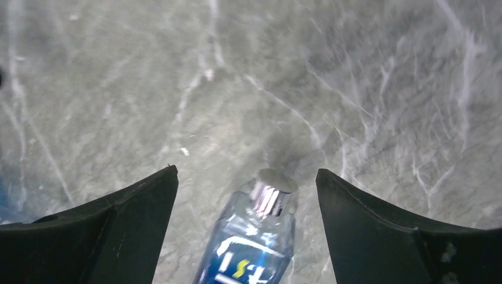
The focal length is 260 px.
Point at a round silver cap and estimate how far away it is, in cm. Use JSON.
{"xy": [272, 195], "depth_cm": 18.2}
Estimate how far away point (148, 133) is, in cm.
24.2
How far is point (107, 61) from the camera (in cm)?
23.1
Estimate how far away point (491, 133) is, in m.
0.188
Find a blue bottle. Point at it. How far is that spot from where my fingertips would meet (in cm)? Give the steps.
Where the fingertips would meet: pixel (245, 173), depth: about 14.9 cm
Blue bottle: pixel (248, 254), depth: about 18.5 cm
Ahead = object depth - fingertip depth = 18.5 - 14.9 = 3.6 cm
Right of the fingertips: about 0.0 cm
Down from the fingertips: about 6.4 cm
Distance = sqrt(ahead^2 + right^2 + down^2) = sqrt(3.6^2 + 0.0^2 + 6.4^2) = 7.3 cm
